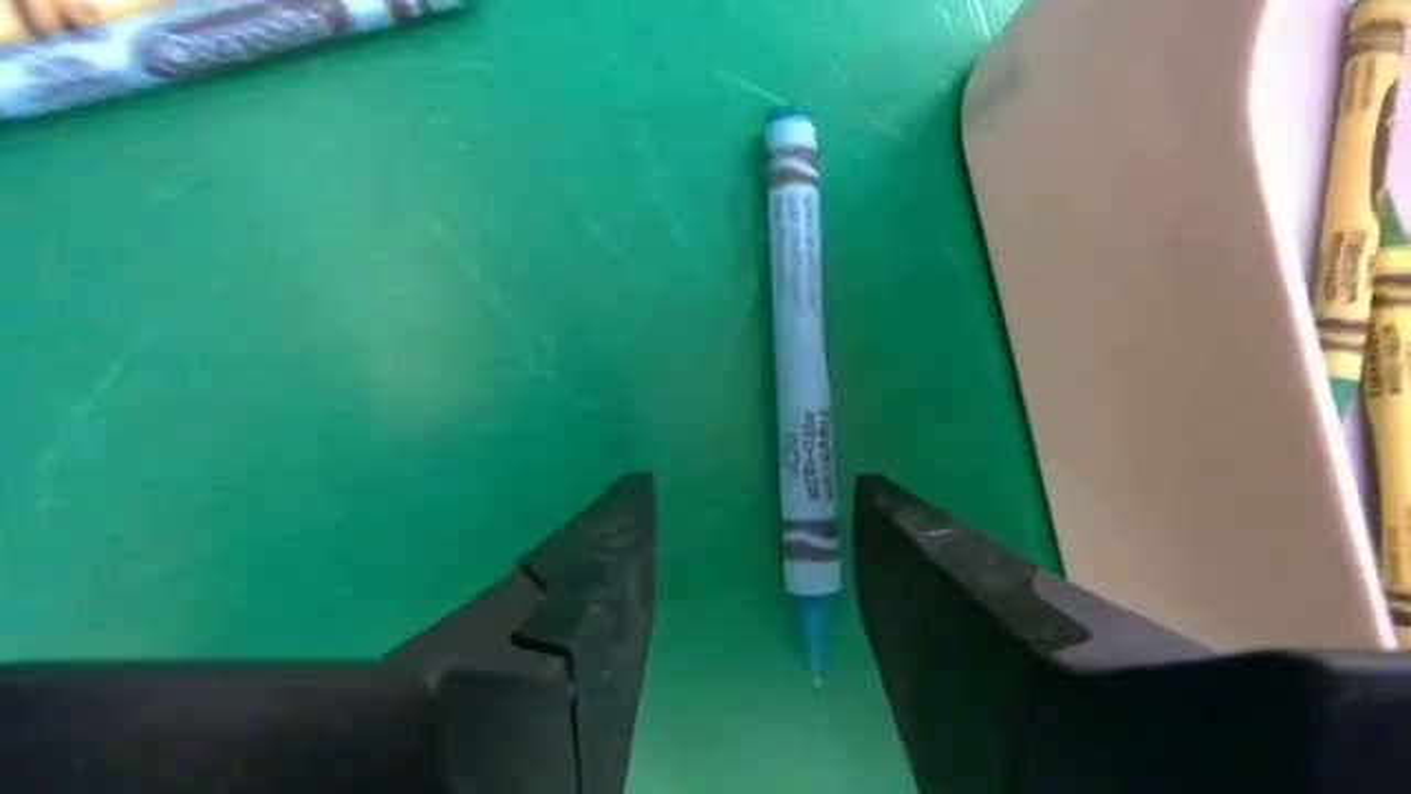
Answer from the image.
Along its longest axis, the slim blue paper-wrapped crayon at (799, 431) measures 94 mm.
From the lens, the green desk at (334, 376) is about 107 mm away.
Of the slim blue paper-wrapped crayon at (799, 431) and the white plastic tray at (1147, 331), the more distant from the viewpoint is the slim blue paper-wrapped crayon.
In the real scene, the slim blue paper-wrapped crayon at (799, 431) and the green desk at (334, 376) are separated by 72 mm, point to point.
